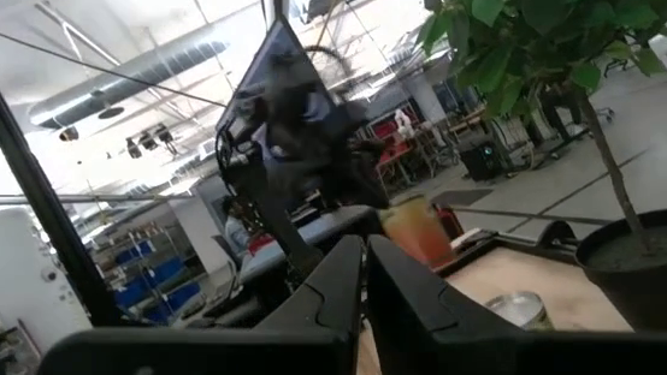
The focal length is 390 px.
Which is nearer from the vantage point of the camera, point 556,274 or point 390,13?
point 556,274

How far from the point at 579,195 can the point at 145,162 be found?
180.01 inches

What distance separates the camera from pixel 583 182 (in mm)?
3632

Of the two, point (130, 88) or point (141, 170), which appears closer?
point (130, 88)

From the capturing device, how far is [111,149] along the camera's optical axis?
4.40 m

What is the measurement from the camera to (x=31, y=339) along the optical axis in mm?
3192

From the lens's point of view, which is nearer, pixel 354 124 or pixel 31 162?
pixel 354 124

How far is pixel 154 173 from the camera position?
457.4cm

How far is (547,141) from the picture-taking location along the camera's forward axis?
5020 mm

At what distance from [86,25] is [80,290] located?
306.6 cm

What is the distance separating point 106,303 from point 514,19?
76.1 cm

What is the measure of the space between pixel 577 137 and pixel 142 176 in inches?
209.15

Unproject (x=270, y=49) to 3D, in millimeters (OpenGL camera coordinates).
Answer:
(-174, 379, -1066)

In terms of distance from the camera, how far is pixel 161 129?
4.62m

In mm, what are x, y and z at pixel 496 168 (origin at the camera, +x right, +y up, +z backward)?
(2148, 247, -5157)

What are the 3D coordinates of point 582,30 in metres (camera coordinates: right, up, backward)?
(0.187, 0.118, -0.293)

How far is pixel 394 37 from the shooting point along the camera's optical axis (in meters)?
4.87

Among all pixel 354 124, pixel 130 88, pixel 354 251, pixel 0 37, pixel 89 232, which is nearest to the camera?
pixel 354 251

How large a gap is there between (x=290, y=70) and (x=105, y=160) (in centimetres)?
461.8

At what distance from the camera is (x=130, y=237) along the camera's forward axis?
4.40 metres

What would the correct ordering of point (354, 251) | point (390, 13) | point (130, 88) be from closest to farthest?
point (354, 251)
point (130, 88)
point (390, 13)

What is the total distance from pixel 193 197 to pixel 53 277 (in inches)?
66.41

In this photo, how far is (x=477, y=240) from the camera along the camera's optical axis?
0.84m
